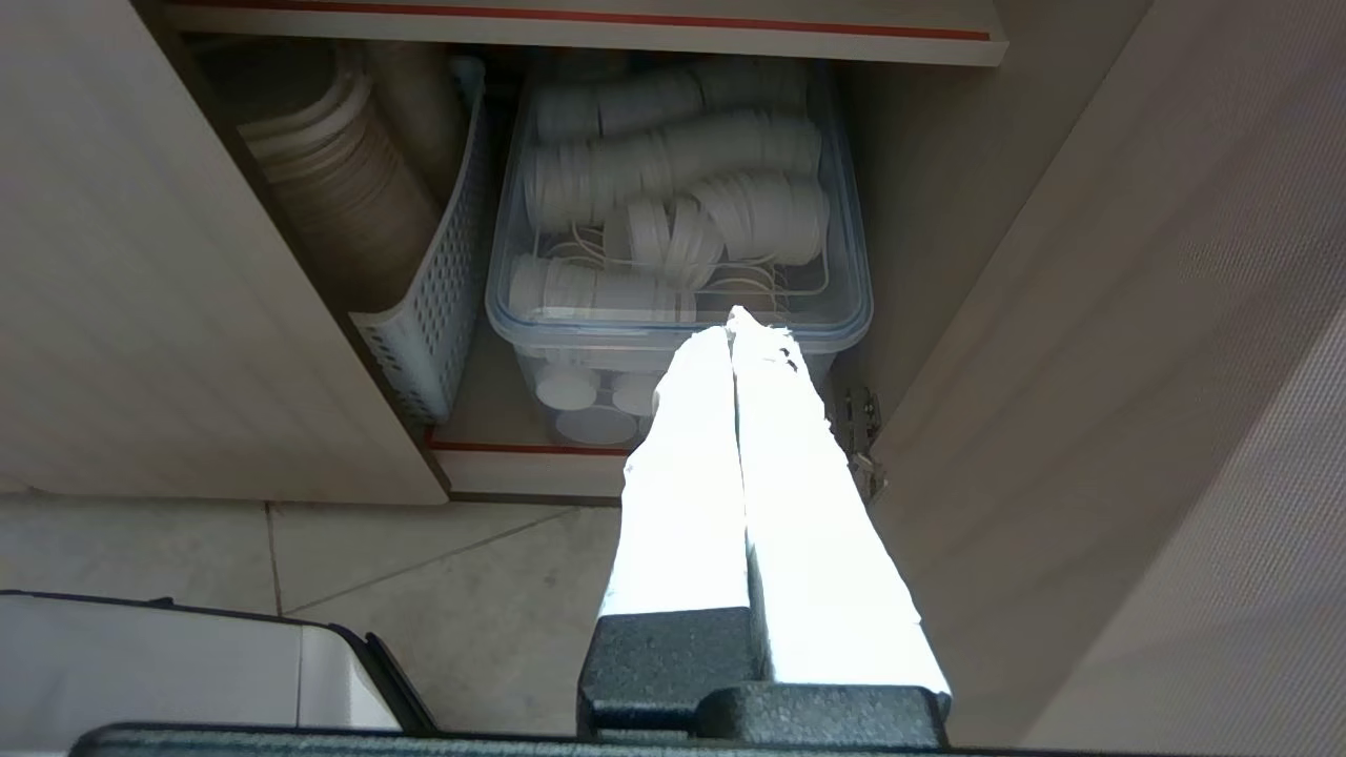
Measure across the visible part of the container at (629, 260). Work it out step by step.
Real span ≈ 30.7 cm
Edges: (490, 271), (863, 242)
Apparent span = √((863 - 490)² + (271 - 242)²) = 374 px
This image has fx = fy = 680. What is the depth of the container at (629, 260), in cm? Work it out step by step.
Distance from the camera = focal length · real span / apparent span = 680 · 30.7 / 374 = 55.8 cm
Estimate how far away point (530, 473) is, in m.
0.693
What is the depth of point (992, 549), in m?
0.392
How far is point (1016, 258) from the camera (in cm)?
35.4
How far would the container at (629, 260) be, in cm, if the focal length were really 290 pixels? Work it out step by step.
Distance from the camera = focal length · real span / apparent span = 290 · 30.7 / 374 = 23.8 cm
